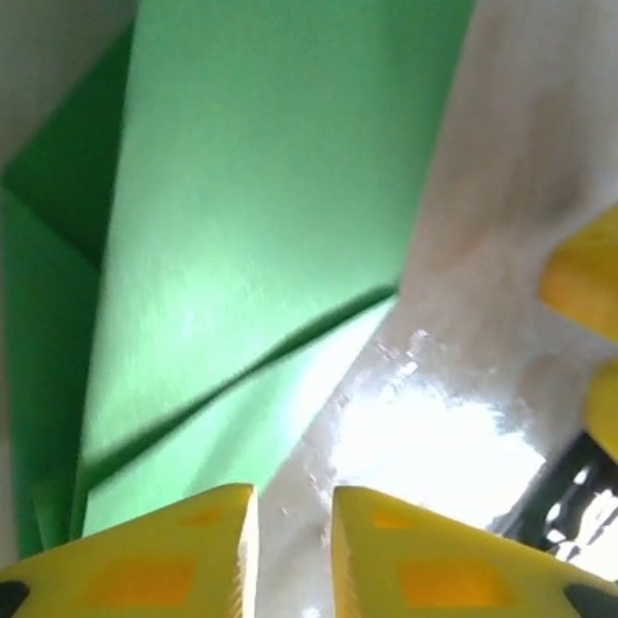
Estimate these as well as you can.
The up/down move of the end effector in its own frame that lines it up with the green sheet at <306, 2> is 6.6 cm up.
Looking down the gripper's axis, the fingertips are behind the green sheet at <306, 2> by 4.8 cm.
